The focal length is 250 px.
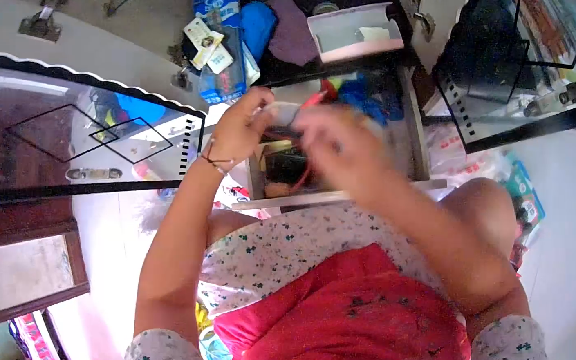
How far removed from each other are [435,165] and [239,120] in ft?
1.804

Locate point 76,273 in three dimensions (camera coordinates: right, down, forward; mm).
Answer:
(-1308, 556, 1057)

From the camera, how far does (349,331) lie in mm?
261

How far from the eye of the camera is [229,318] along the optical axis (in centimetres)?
32.7

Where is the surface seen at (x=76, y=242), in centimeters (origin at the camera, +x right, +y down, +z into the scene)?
(-131.6, 36.4, 111.5)

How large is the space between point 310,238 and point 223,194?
342 millimetres

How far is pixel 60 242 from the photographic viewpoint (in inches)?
39.41

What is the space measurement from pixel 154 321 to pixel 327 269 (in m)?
0.269

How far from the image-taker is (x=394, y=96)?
54.6cm

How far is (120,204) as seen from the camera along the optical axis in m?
0.993

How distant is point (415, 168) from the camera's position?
21.16 inches

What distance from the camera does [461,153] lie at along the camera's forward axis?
1.811 feet

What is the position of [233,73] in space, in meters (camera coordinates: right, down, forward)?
(-0.094, -0.190, 0.410)

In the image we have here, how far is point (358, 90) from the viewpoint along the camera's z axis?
55.4 centimetres

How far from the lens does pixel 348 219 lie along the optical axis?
1.563 feet
